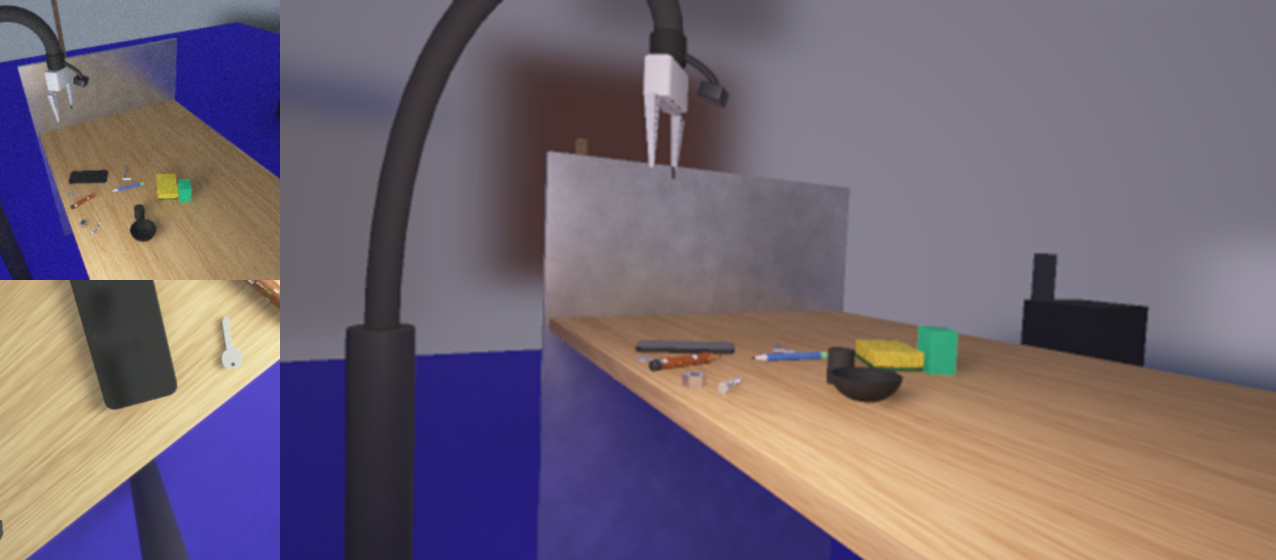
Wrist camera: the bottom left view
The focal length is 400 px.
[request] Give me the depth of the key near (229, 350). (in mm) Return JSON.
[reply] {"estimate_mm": 395}
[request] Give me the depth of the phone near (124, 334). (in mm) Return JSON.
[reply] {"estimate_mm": 377}
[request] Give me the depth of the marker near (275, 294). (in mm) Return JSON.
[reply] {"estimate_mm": 373}
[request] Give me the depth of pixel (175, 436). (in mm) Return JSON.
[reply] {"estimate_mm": 418}
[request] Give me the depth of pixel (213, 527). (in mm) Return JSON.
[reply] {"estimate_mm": 1348}
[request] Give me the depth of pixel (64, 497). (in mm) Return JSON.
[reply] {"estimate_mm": 426}
